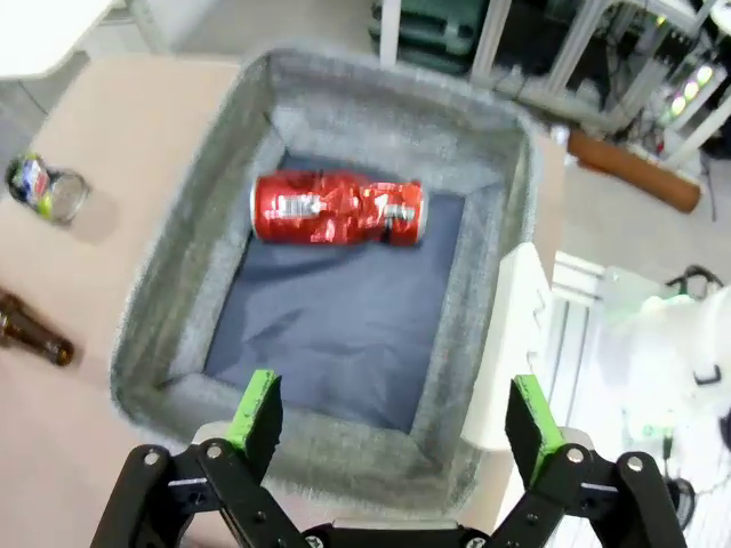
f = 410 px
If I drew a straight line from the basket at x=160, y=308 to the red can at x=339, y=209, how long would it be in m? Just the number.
0.145
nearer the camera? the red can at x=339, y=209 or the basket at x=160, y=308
basket
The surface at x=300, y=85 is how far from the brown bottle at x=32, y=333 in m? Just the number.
0.313
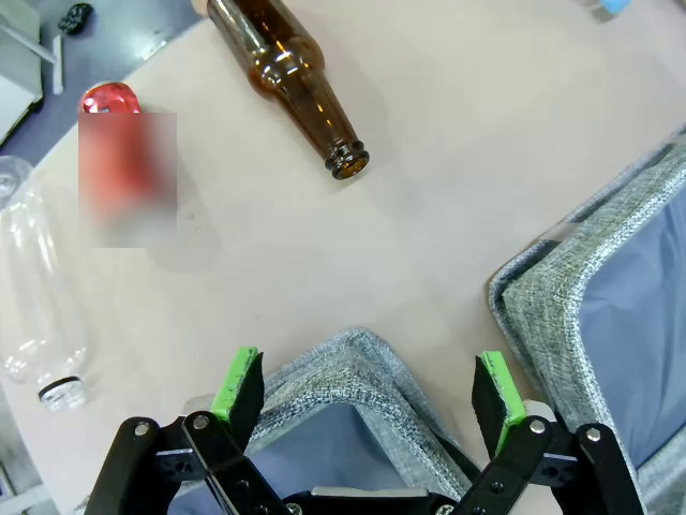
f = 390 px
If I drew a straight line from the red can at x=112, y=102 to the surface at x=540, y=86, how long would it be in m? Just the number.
0.332
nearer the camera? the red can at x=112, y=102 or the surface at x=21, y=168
red can at x=112, y=102
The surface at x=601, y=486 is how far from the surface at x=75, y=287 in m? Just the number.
0.371
